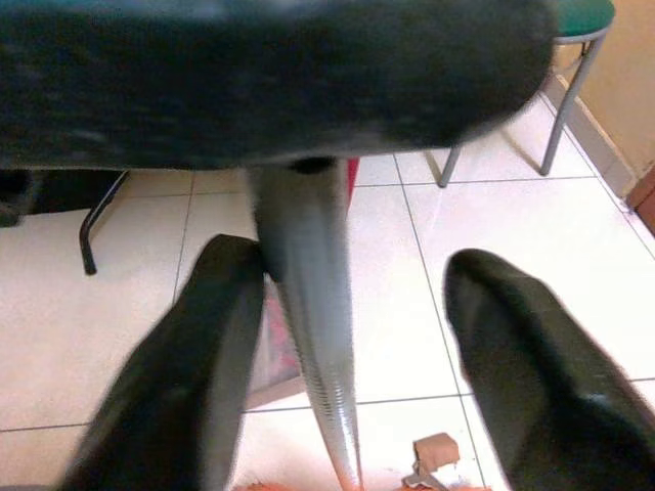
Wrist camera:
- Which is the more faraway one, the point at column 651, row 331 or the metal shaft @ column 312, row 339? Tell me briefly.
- The point at column 651, row 331 sits farther back.
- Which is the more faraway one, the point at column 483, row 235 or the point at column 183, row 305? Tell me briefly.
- The point at column 483, row 235 sits farther back.
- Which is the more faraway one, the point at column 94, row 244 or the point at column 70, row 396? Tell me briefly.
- The point at column 94, row 244 sits farther back.
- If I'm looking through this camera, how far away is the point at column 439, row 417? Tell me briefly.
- I'd say 29.3 in.
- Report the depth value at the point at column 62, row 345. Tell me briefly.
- Estimated at 32.3 in.
